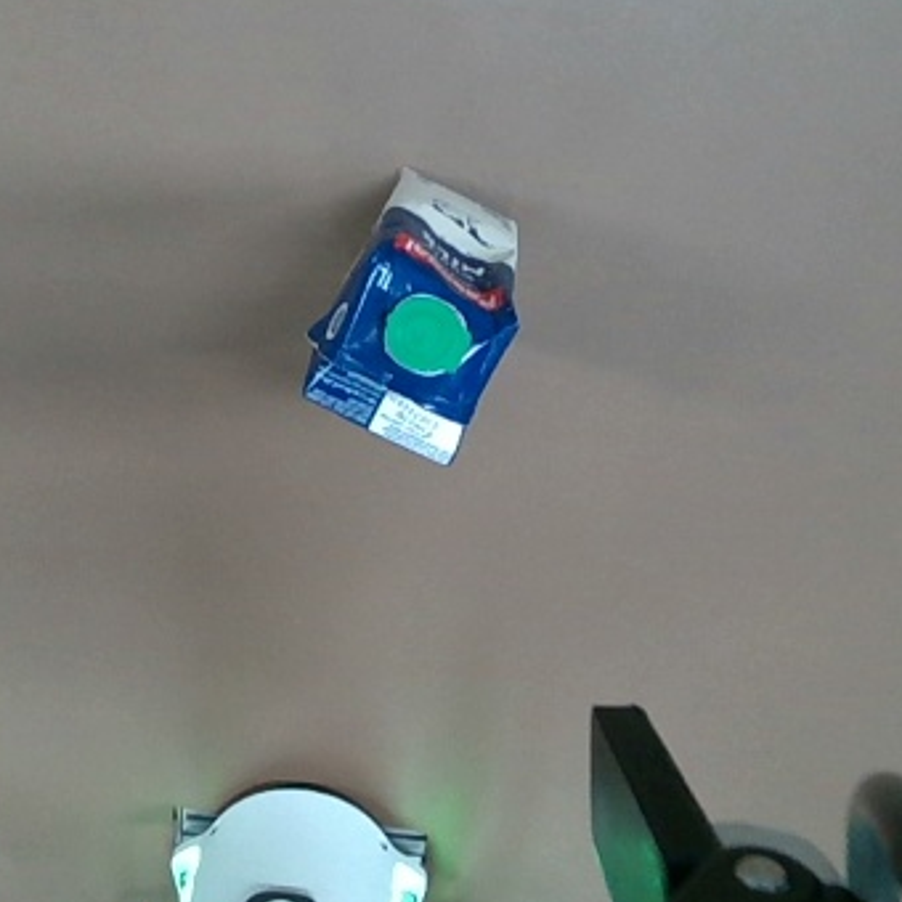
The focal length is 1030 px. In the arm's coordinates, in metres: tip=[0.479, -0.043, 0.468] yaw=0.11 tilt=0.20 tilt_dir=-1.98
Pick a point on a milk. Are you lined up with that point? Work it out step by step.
Milk: pixel (415, 348)
Going straight down, the gripper lands at: (389, 303)
Gap right in the picture ≈ 0.010 m
Gap up in the picture ≈ -0.017 m
Picture right, in the arm's axes = (cos(yaw), sin(yaw)) = (cos(0.11), sin(0.11)) = (0.994, 0.110)
Picture up, in the arm's axes = (-sin(yaw), cos(yaw)) = (-0.110, 0.994)
Move = gap right × picture right + gap up × picture up = 0.010 × (0.994, 0.110) + (-0.017) × (-0.110, 0.994) = (0.012, -0.016) m
Goal = tip + move = (0.479, -0.043) + (0.012, -0.016) = (0.491, -0.059) m
Length of the move = √(0.012² + (-0.016)²) = 0.02000 m
Lined up (within 0.02 m)? 0.02000 ≥ 0.02, so no
